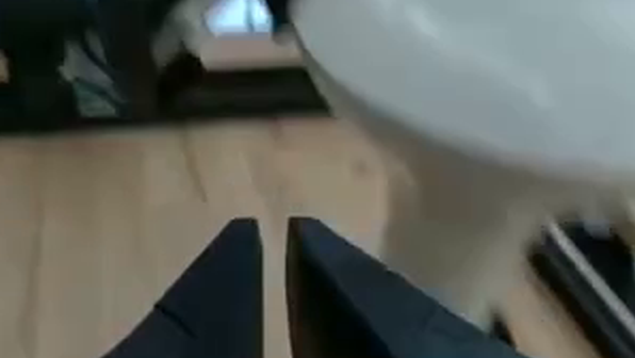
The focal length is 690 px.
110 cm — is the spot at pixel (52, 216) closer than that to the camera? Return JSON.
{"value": true}
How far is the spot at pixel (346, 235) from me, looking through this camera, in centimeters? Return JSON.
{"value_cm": 55.4}
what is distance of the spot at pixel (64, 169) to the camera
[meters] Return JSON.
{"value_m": 0.565}
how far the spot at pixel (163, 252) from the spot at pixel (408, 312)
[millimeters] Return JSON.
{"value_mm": 452}
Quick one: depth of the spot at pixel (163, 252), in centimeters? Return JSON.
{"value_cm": 50.9}
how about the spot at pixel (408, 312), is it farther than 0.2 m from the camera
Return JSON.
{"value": false}
